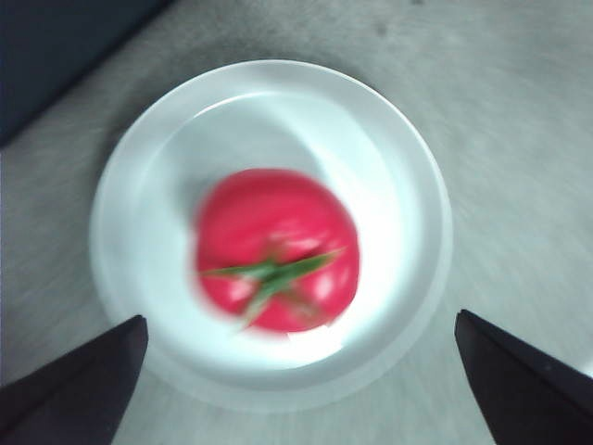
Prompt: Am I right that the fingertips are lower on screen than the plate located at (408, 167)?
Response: Yes.

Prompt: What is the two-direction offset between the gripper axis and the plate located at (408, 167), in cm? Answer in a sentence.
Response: To line the gripper up with the plate located at (408, 167), it should move 5.8 cm right and 1.7 cm up.

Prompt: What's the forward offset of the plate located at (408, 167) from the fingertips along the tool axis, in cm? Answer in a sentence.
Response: Moving straight along its axis, the tool tip reaches the level of the plate located at (408, 167) after 12.8 cm.

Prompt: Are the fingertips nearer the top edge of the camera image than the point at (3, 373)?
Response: Yes.

